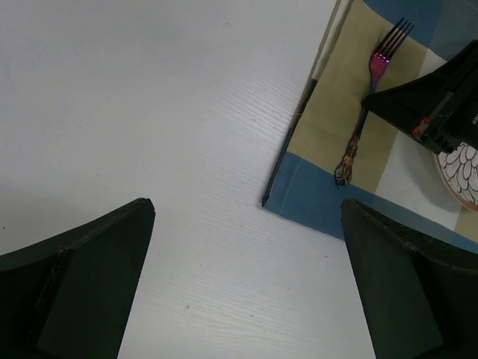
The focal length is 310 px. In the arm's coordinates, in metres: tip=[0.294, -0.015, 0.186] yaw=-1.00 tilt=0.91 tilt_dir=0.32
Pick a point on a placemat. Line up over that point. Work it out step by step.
Placemat: at (396, 180)
Spot straight below the gripper: (201, 184)
Gap right in the image ≈ 0.239 m
Gap up in the image ≈ -0.002 m
Image right, in the arm's axes = (cos(yaw), sin(yaw)) = (cos(-1.00), sin(-1.00)) = (0.540, -0.841)
Image up, in the arm's axes = (-sin(yaw), cos(yaw)) = (0.841, 0.540)
Move = gap right * image right + gap up * image up = 0.239 * (0.540, -0.841) + (-0.002) * (0.841, 0.540) = (0.127, -0.202) m
Target = tip + move = (0.294, -0.015) + (0.127, -0.202) = (0.421, -0.217) m
Distance to move = sqrt(0.127^2 + (-0.202)^2) = 0.239 m
Lined up before moving (within 0.02 m)? 0.239 >= 0.02, so no
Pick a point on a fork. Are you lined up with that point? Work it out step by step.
Fork: at (380, 58)
Spot straight below the gripper: (201, 184)
Gap right in the image ≈ 0.209 m
Gap up in the image ≈ 0.143 m
Image right, in the arm's axes = (cos(yaw), sin(yaw)) = (cos(-1.00), sin(-1.00)) = (0.540, -0.841)
Image up, in the arm's axes = (-sin(yaw), cos(yaw)) = (0.841, 0.540)
Move = gap right * image right + gap up * image up = 0.209 * (0.540, -0.841) + 0.143 * (0.841, 0.540) = (0.233, -0.099) m
Target = tip + move = (0.294, -0.015) + (0.233, -0.099) = (0.527, -0.114) m
Distance to move = sqrt(0.233^2 + (-0.099)^2) = 0.253 m
Lined up (within 0.02 m)? 0.253 >= 0.02, so no
